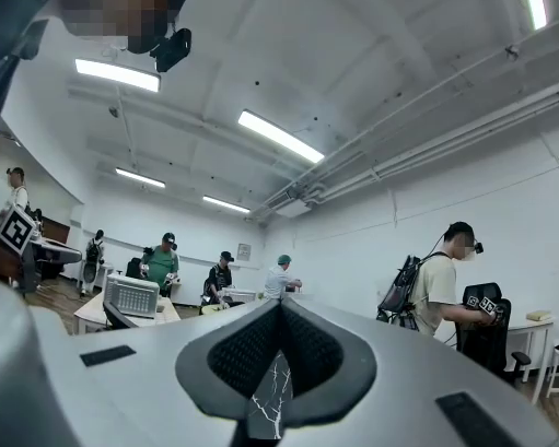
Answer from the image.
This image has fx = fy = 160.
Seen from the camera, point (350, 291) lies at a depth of 259 centimetres.
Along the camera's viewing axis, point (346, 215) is 311 centimetres out.
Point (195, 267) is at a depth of 436 centimetres.
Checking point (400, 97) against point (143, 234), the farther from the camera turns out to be point (143, 234).
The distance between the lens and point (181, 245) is 427 centimetres.
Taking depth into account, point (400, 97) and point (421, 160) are 107 centimetres apart.
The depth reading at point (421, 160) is 170 centimetres.
